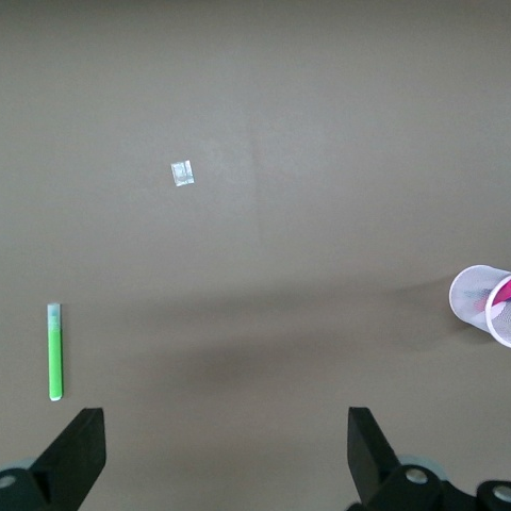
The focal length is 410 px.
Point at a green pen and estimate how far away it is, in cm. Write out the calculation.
Pixel: (54, 308)
Endpoints: (53, 303), (56, 399)
Size in the image = √((56 - 53)² + (399 - 303)²) = 96 px
Real size ≈ 13.2 cm
Depth = focal length · real size / size in the image = 410 · 13.2 / 96 = 56.4 cm
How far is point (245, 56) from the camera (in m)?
0.526
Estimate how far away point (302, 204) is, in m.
0.547
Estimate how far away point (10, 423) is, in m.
0.568
